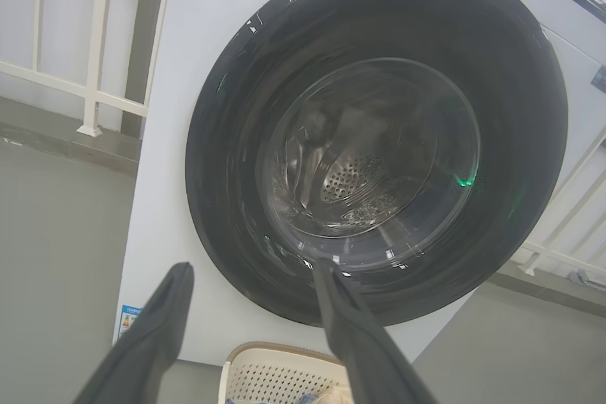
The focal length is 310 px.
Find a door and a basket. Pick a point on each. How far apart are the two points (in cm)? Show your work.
Door: at (230, 149), depth ~ 39.1 cm
Basket: at (269, 376), depth ~ 59.2 cm
Gap in the image plane ~ 37.8 cm
Depth gap = 59.2 - 39.1 = 20.1 cm
Straight-line distance = sqrt(gap in the image plane**2 + depth gap**2) = sqrt(37.8**2 + 20.1**2) = 42.8 cm
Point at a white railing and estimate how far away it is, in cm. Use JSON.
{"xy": [65, 85], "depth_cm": 115.9}
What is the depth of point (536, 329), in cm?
133.7
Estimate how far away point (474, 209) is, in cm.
45.4
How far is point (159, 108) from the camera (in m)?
0.376
